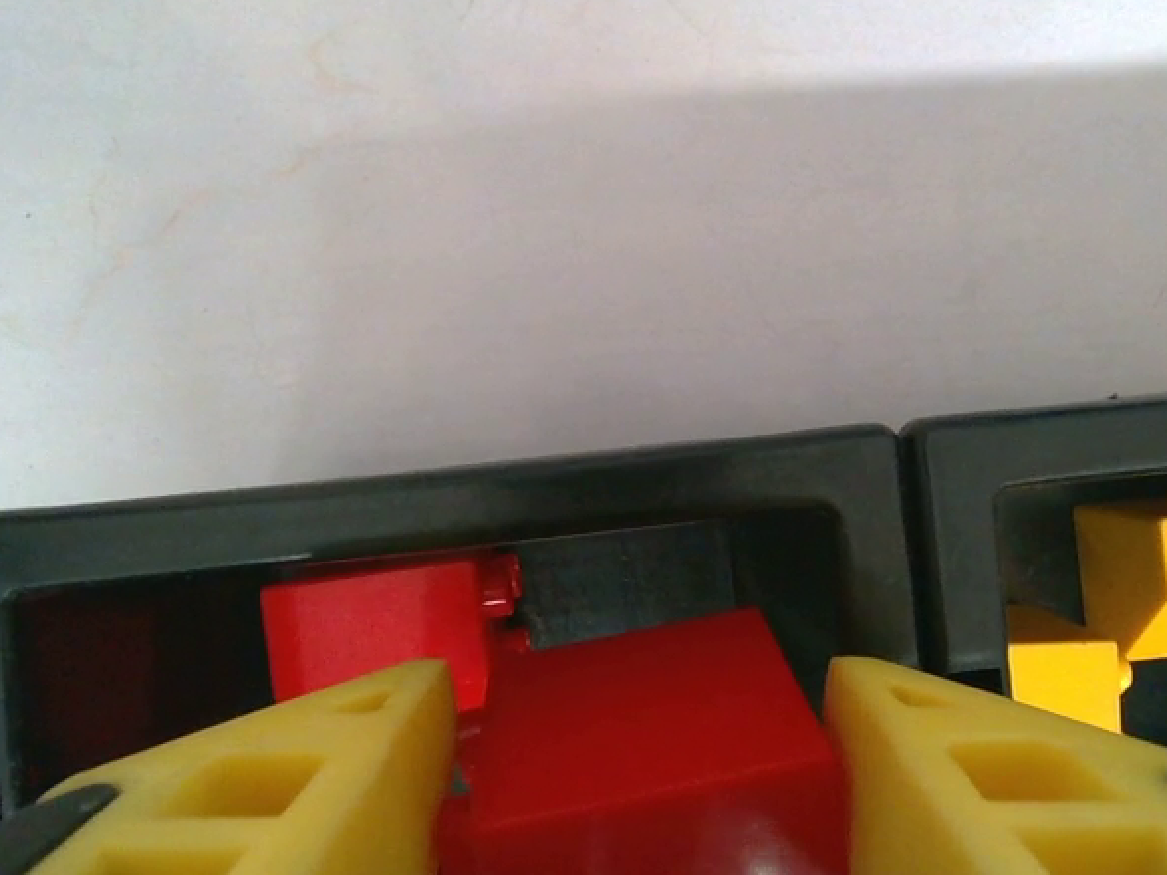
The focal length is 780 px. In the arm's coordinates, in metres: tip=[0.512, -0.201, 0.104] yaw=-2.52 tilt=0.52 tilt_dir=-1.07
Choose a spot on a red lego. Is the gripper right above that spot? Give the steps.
Red lego: pixel (646, 739)
Where the gripper would land: (639, 700)
Offset right in the picture ≈ 0.000 m
Offset up in the picture ≈ 0.001 m
Picture right, in the arm's axes = (cos(yaw), sin(yaw)) = (cos(-2.52), sin(-2.52)) = (-0.813, -0.582)
Picture up, in the arm's axes = (-sin(yaw), cos(yaw)) = (0.582, -0.813)
Move = offset right · picture right + offset up · picture up = 0.000 · (-0.813, -0.582) + 0.001 · (0.582, -0.813) = (0.001, -0.001) m
Target = tip + move = (0.512, -0.201) + (0.001, -0.001) = (0.513, -0.202) m
Length of the move = √(0.001² + (-0.001)²) = 0.001 m
Lined up (within 0.02 m)? 0.001 < 0.02, so yes
